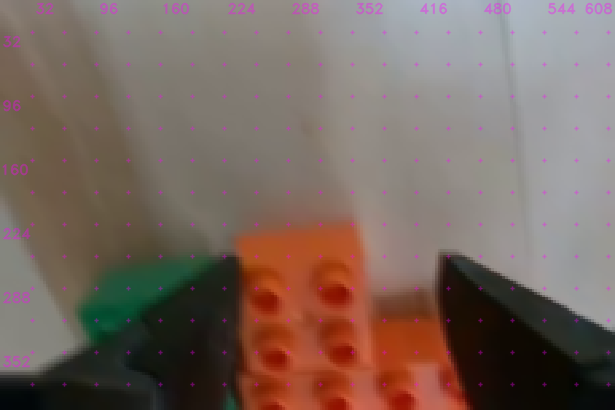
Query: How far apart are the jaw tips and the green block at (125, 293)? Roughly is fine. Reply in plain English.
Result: Close to 2 inches.
